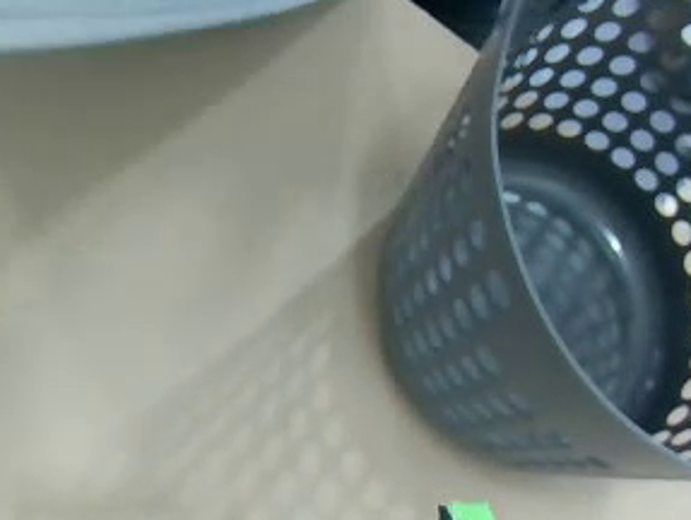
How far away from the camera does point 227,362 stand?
452 mm

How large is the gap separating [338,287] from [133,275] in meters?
0.112

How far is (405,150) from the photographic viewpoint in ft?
1.718

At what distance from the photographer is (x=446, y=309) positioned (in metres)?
0.372

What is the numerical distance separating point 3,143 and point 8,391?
0.456ft

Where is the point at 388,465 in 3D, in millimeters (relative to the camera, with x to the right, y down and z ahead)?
(25, 109, 460)

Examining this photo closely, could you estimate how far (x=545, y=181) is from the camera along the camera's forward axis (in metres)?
0.531

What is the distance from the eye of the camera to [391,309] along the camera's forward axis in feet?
1.468

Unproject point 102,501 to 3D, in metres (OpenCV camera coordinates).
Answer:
(-0.118, 0.120, 0.411)

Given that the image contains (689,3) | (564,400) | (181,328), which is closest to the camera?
(564,400)

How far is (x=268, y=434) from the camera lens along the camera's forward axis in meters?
0.447

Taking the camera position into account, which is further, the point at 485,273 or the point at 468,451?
the point at 468,451

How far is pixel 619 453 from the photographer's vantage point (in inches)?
12.51

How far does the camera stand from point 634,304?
0.529 meters

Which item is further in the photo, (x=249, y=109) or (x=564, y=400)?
(x=249, y=109)

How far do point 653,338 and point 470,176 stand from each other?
265mm

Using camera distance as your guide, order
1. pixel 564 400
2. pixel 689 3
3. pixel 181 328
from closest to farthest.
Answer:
pixel 564 400
pixel 689 3
pixel 181 328

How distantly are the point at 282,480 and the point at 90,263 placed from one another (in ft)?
0.498

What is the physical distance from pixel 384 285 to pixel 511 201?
116 mm

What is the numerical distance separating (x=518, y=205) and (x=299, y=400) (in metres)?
0.184

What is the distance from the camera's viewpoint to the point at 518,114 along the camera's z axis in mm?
492

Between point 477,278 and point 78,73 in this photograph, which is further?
point 78,73

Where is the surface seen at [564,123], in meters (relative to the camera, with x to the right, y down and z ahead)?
(0.130, -0.079, 0.501)
